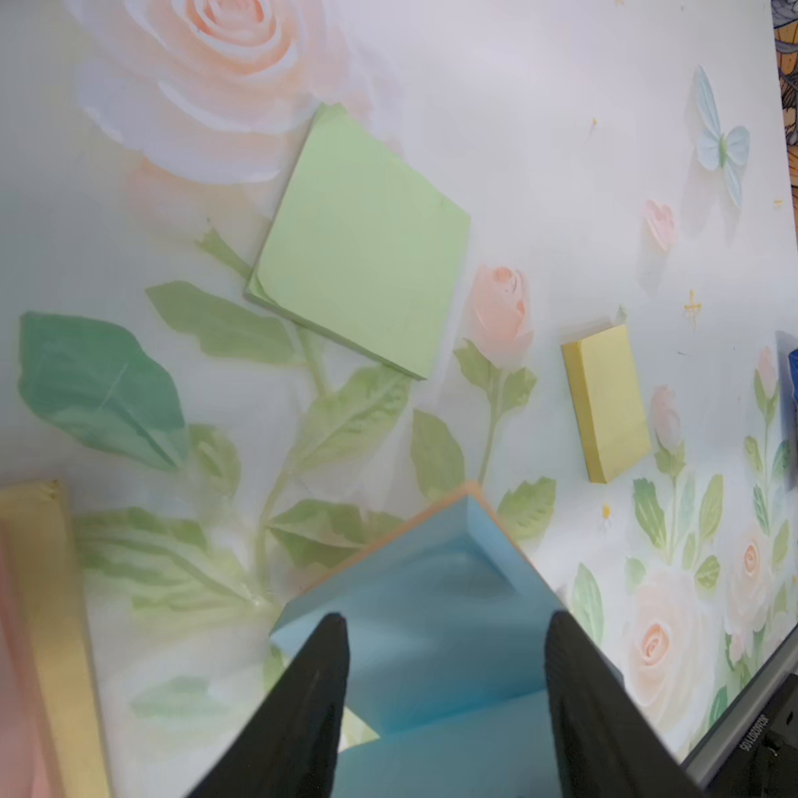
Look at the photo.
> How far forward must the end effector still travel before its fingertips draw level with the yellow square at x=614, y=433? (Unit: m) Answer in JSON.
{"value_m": 0.159}
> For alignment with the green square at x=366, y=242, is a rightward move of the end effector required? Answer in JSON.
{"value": false}
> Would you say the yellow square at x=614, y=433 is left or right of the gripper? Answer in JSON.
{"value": "right"}
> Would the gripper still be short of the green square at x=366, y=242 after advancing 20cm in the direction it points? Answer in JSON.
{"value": false}
